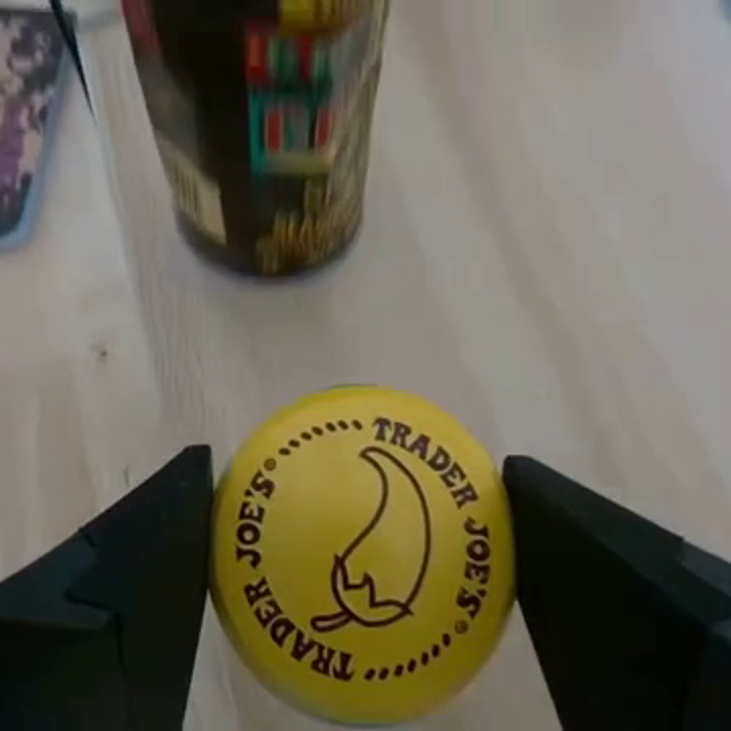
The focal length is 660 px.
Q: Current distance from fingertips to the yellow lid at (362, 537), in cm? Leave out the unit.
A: 1.5
